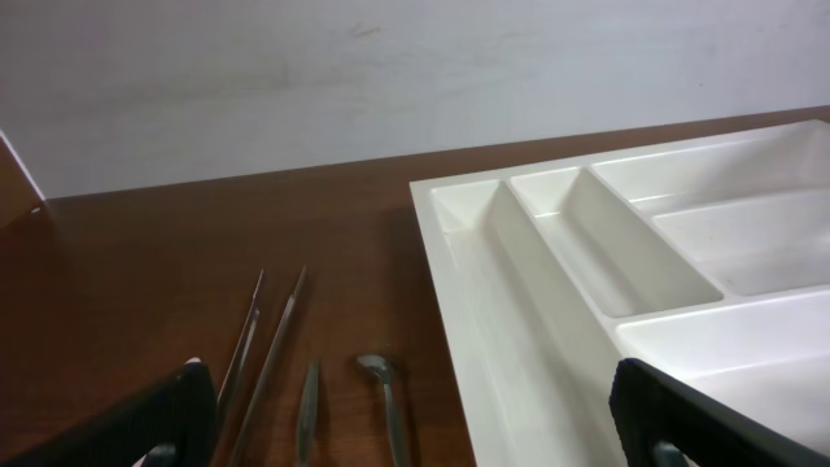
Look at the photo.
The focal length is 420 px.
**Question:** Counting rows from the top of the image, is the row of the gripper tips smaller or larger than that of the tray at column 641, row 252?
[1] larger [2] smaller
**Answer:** [1]

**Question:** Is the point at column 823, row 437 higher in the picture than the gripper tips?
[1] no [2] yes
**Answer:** [1]

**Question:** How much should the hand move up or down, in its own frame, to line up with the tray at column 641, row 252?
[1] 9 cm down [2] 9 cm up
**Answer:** [1]

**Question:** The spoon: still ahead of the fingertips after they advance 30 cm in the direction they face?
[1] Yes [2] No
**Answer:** [2]

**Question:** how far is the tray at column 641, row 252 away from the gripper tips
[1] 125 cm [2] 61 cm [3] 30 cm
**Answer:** [3]

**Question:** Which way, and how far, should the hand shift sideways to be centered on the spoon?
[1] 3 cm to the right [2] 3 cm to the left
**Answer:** [2]

